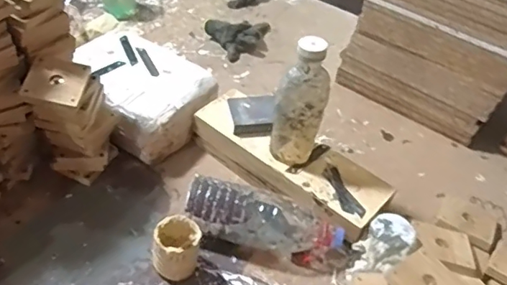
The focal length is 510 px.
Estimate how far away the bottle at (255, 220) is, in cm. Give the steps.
Edge pixels: (187, 196), (343, 246)
True size ≈ 24.8 cm
Size in pixels = √((343 − 187)² + (246 − 196)²) = 164 px
Depth = focal length × true size / size in pixels = 510 × 24.8 / 164 = 77.1 cm
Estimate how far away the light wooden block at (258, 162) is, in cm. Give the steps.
Edge pixels: (198, 110), (374, 217)
True size ≈ 35.2 cm
Size in pixels = √((374 − 198)² + (217 − 110)²) = 206 px
Depth = focal length × true size / size in pixels = 510 × 35.2 / 206 = 87.1 cm
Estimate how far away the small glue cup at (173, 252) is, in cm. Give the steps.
Edge pixels: (176, 214), (176, 281)
True size ≈ 9.6 cm
Size in pixels = 281 − 214 = 67 px
Depth = focal length × true size / size in pixels = 510 × 9.6 / 67 = 73.1 cm
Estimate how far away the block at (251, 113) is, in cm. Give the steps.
Edge pixels: (228, 107), (274, 107)
True size ≈ 7.9 cm
Size in pixels = 274 − 228 = 46 px
Depth = focal length × true size / size in pixels = 510 × 7.9 / 46 = 87.6 cm
